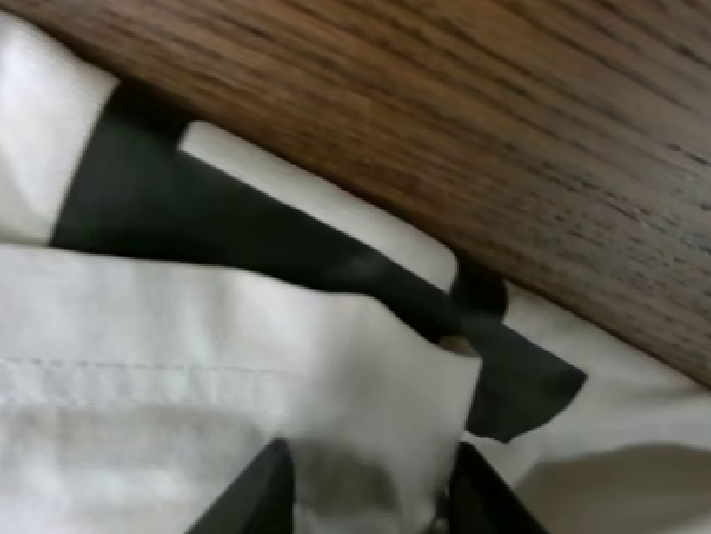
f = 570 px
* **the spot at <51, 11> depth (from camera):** 7.3 cm
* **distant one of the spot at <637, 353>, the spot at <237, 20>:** The spot at <637, 353>
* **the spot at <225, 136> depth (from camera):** 7.8 cm
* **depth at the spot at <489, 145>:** 8.4 cm
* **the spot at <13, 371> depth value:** 8.8 cm
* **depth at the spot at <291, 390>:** 9.1 cm
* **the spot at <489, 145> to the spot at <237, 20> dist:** 4.0 cm
